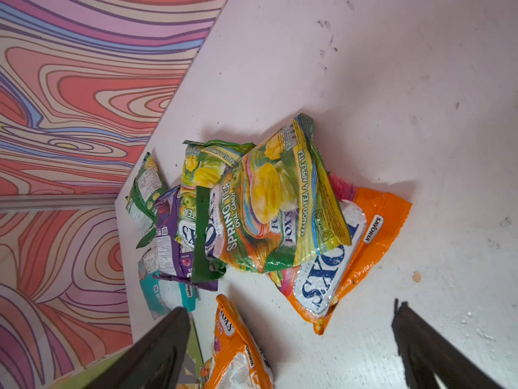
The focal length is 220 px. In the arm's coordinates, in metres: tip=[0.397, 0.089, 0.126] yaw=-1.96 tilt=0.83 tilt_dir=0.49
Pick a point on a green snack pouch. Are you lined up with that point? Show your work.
Green snack pouch: pixel (277, 221)
Going straight down, the gripper lands at: (373, 266)
Error right in the image ≈ -0.062 m
Error up in the image ≈ 0.033 m
Image right, in the arm's axes = (cos(yaw), sin(yaw)) = (cos(-1.96), sin(-1.96)) = (-0.379, -0.925)
Image up, in the arm's axes = (-sin(yaw), cos(yaw)) = (0.925, -0.379)
Move = error right * image right + error up * image up = -0.062 * (-0.379, -0.925) + 0.033 * (0.925, -0.379) = (0.054, 0.045) m
Target = tip + move = (0.397, 0.089) + (0.054, 0.045) = (0.451, 0.134) m
Length of the move = sqrt(0.054^2 + 0.045^2) = 0.070 m
Lined up (within 0.02 m)? 0.070 >= 0.02, so no
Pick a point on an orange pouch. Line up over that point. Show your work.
Orange pouch: pixel (313, 284)
Going straight down, the gripper lands at: (373, 266)
Error right in the image ≈ -0.044 m
Error up in the image ≈ -0.018 m
Image right, in the arm's axes = (cos(yaw), sin(yaw)) = (cos(-1.96), sin(-1.96)) = (-0.379, -0.925)
Image up, in the arm's axes = (-sin(yaw), cos(yaw)) = (0.925, -0.379)
Move = error right * image right + error up * image up = -0.044 * (-0.379, -0.925) + (-0.018) * (0.925, -0.379) = (0.000, 0.048) m
Target = tip + move = (0.397, 0.089) + (0.000, 0.048) = (0.397, 0.137) m
Length of the move = sqrt(0.000^2 + 0.048^2) = 0.048 m
Lined up to begin with (within 0.02 m)? 0.048 >= 0.02, so no
